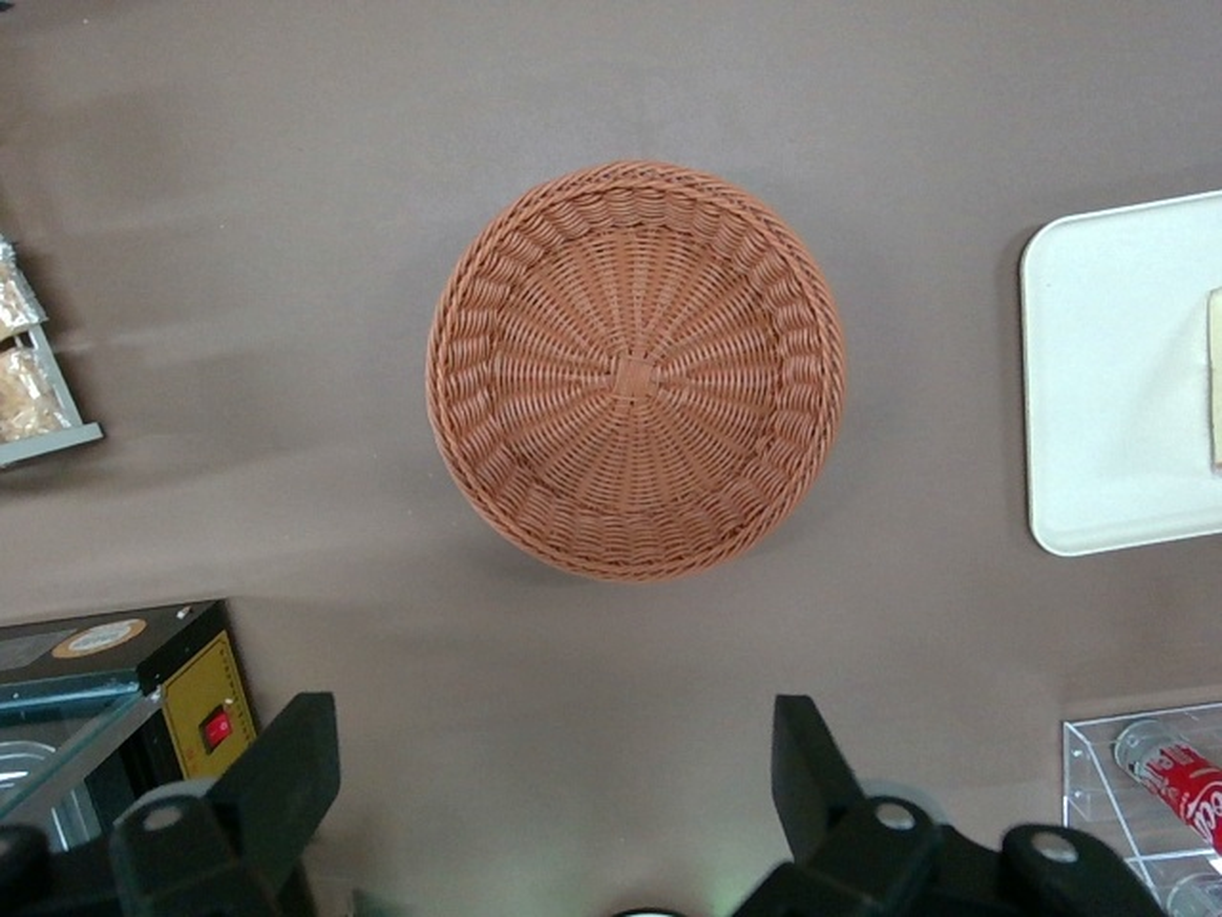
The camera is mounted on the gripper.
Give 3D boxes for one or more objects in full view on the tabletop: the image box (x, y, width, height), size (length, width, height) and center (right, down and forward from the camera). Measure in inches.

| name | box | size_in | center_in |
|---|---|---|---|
| round brown wicker basket | [428, 162, 416, 419] | [11.2, 11.0, 2.3] | [0.7, -2.2, 21.4] |

